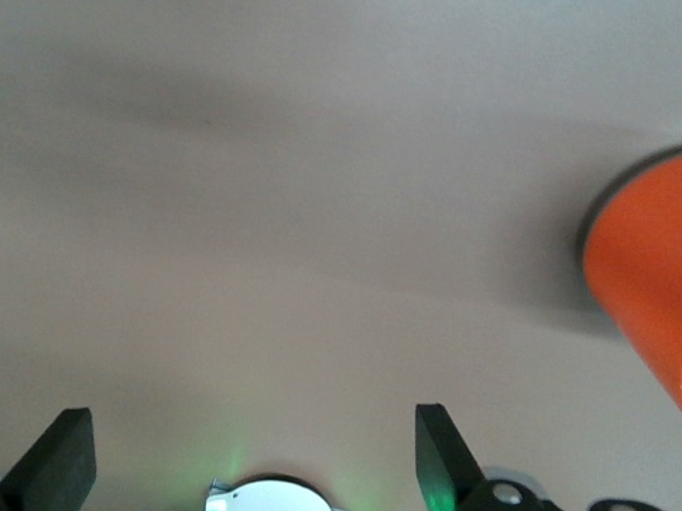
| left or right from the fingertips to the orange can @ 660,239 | right |
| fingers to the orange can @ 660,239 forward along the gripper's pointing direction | 0.238 meters |
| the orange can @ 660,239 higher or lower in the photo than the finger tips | higher |
